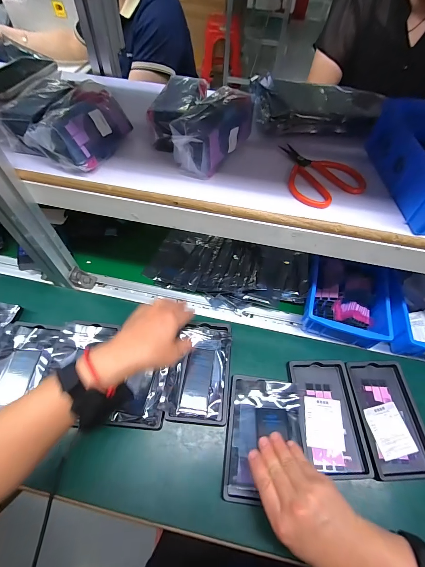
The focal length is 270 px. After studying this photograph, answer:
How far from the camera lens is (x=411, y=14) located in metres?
0.663

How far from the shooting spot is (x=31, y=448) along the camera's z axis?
0.917 ft

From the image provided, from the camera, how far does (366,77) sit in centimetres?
74.4

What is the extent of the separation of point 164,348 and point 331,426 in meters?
0.282

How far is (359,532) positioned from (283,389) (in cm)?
17.7

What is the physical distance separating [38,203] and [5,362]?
0.846 feet

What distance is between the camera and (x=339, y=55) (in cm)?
73.7

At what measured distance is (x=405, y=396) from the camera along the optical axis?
431mm

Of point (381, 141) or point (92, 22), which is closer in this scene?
point (381, 141)

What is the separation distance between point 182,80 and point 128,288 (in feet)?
1.177

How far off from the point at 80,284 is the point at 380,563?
1.823 feet

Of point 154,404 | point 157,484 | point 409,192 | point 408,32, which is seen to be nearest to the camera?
point 409,192

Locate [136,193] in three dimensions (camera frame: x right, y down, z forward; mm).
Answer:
(-96, -113, 343)

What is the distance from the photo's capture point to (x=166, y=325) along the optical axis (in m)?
0.355

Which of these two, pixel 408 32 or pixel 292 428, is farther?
pixel 408 32

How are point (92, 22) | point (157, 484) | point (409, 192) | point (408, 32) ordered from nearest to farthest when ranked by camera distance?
point (409, 192), point (157, 484), point (92, 22), point (408, 32)

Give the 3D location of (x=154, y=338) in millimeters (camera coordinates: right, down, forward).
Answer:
(-72, 69, 340)

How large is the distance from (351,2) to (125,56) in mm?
621

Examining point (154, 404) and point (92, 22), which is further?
point (92, 22)

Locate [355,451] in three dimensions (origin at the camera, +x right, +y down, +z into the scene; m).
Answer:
(0.205, 0.242, 0.391)

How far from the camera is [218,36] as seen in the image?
221.8 cm

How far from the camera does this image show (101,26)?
0.464m

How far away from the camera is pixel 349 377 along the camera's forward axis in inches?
17.26
